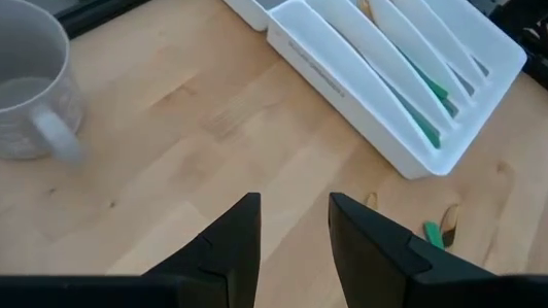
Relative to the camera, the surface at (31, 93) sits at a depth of 12.0 in.
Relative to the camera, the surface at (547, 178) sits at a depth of 18.2 in.
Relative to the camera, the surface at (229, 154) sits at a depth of 13.5 in.
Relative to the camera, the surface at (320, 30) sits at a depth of 15.9 in.
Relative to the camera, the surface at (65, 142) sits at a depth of 8.7 in.
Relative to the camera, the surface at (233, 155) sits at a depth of 13.5 in.
